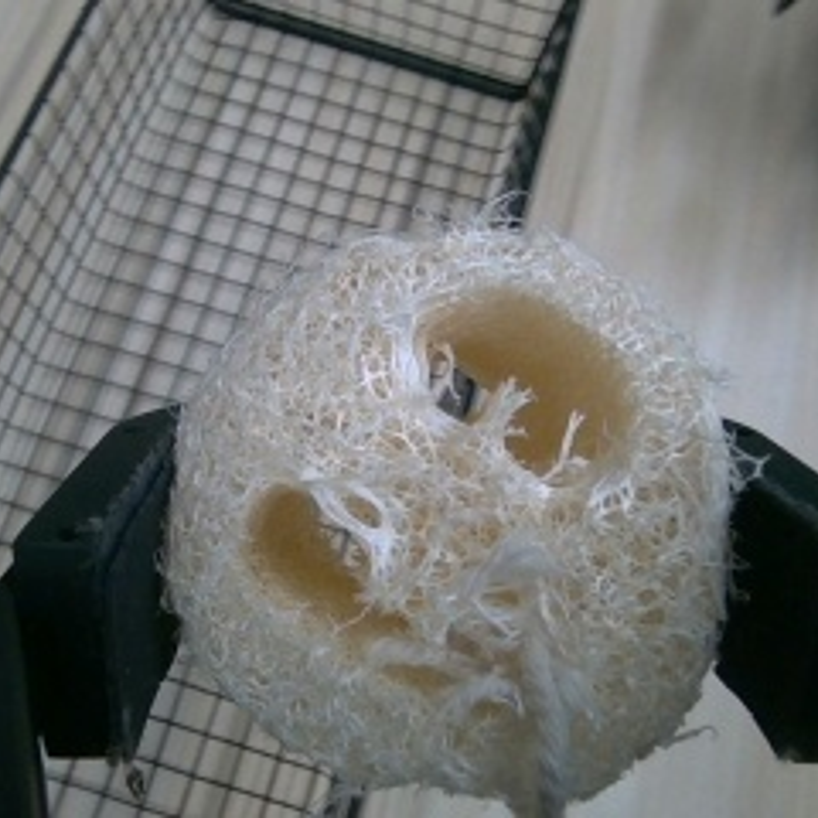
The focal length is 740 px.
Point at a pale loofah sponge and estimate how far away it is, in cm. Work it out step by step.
Pixel: (448, 564)
Edge pixels: (178, 462), (725, 557)
Apparent size = √((725 - 178)² + (557 - 462)²) = 555 px
Real size ≈ 5.8 cm
Distance = focal length · real size / apparent size = 740 · 5.8 / 555 = 7.7 cm
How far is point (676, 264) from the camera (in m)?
0.30
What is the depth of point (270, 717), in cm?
7.4
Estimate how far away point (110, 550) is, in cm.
7.0
